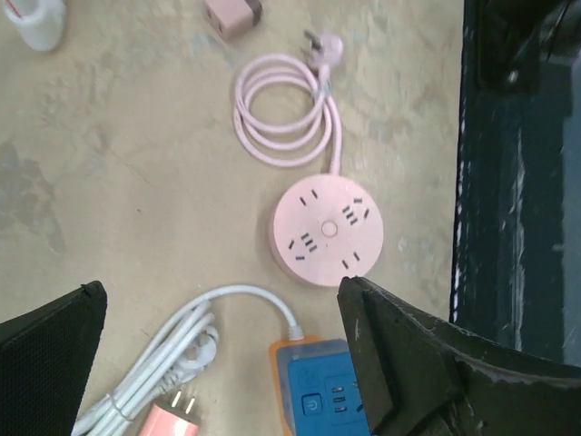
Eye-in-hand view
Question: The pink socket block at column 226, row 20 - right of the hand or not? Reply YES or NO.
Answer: NO

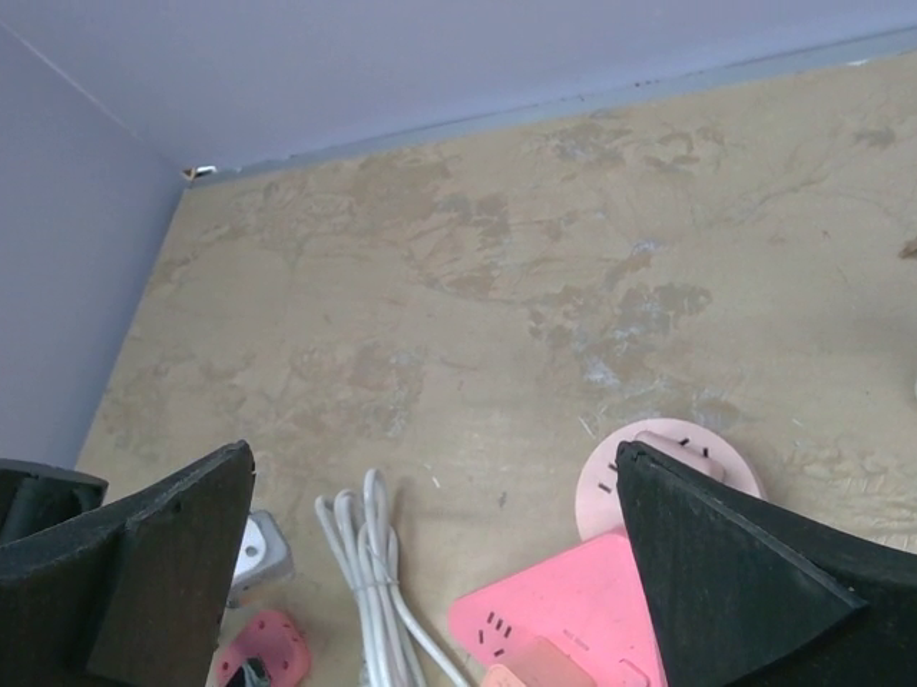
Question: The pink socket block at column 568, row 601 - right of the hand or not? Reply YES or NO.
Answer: YES

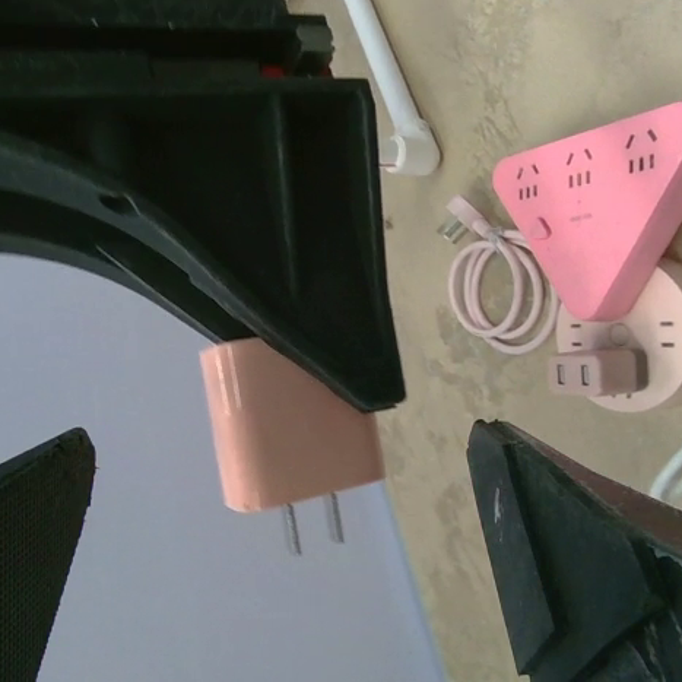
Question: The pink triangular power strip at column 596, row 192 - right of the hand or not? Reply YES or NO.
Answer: YES

